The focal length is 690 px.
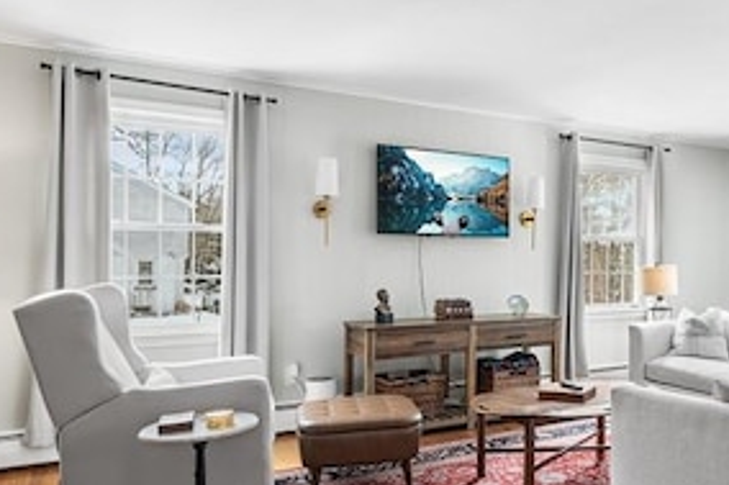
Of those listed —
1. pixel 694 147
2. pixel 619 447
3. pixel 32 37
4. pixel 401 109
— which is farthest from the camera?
pixel 694 147

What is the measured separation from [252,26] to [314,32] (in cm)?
31

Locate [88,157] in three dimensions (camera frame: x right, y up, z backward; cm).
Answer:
(-152, 48, -460)

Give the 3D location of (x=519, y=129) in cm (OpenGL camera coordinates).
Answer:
(134, 96, -576)

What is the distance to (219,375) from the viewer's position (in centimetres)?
414

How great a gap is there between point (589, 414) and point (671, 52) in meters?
2.13

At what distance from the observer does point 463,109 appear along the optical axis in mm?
5531

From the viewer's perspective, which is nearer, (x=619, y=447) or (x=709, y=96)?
(x=619, y=447)

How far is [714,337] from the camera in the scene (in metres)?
4.88

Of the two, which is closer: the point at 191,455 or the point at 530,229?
the point at 191,455

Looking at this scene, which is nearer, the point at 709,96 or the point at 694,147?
the point at 709,96

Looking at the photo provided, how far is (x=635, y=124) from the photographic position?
18.8 feet

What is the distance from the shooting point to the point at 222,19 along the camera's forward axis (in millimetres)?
3809

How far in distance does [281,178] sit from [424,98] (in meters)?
1.21

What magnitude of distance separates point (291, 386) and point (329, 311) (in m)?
0.57

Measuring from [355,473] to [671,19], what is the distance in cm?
297

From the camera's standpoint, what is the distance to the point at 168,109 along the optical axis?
192 inches

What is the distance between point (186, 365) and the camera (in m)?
4.16

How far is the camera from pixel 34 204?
4583 millimetres

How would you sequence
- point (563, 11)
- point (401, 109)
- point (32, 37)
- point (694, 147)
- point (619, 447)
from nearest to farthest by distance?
point (619, 447) → point (563, 11) → point (32, 37) → point (401, 109) → point (694, 147)

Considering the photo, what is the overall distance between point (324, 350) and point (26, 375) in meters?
1.70

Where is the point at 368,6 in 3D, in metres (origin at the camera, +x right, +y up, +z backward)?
(0.06, 1.12, -3.42)

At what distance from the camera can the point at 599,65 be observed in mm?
4077
